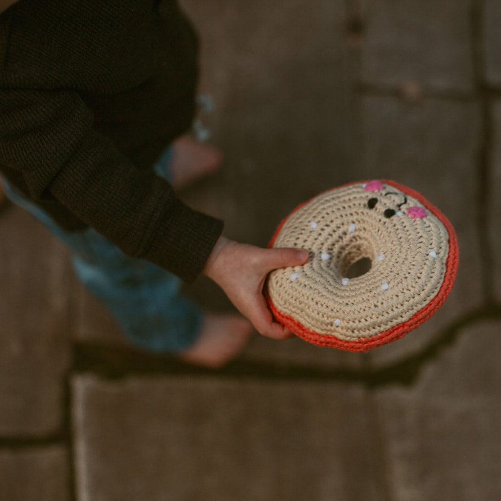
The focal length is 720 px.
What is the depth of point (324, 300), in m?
0.513
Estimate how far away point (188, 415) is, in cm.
79.9
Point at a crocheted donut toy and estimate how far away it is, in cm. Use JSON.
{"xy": [359, 239], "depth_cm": 54.7}
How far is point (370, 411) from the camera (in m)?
0.805
